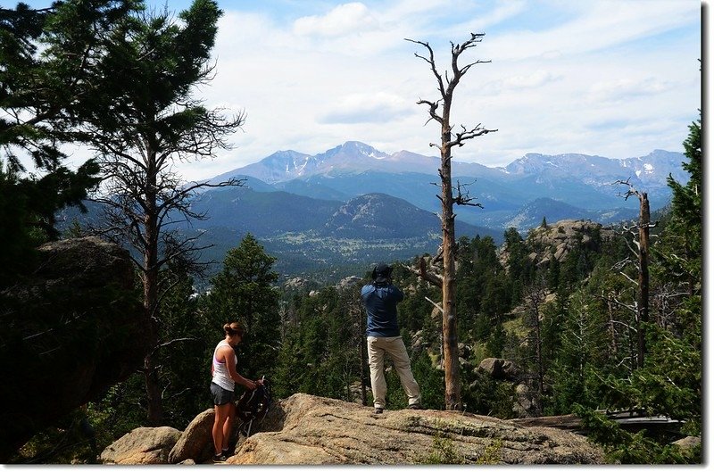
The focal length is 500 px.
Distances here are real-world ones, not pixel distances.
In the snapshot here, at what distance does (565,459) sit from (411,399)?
8.30ft

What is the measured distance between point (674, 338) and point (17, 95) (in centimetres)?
1198

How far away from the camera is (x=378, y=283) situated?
8172 mm

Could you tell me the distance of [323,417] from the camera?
796 centimetres

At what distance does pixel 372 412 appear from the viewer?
8.05 m

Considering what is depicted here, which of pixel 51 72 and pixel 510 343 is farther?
pixel 510 343

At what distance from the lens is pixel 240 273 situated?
26.4 m

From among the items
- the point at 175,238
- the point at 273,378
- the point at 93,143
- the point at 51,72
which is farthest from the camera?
the point at 273,378

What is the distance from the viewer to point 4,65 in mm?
7883

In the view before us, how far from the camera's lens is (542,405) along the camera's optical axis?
46.0 m

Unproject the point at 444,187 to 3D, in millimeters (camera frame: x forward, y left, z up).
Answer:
(10078, -1742, 965)

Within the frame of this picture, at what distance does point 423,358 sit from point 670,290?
37321 millimetres

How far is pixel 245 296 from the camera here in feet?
84.3

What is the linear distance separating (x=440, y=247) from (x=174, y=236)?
8.70 m

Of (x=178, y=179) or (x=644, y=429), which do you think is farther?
(x=178, y=179)

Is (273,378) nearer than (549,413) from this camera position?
Yes

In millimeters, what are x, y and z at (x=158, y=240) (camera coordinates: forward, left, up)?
(14555, 5740, -129)

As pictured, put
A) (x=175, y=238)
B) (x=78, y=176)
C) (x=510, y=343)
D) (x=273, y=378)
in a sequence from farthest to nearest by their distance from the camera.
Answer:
(x=510, y=343)
(x=273, y=378)
(x=175, y=238)
(x=78, y=176)

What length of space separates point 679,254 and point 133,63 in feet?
50.1

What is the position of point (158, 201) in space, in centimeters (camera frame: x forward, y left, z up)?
(1445, 570, 100)

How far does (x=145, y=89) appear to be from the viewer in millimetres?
9805

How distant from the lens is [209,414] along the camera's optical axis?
31.7ft

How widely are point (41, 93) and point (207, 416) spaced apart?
636cm
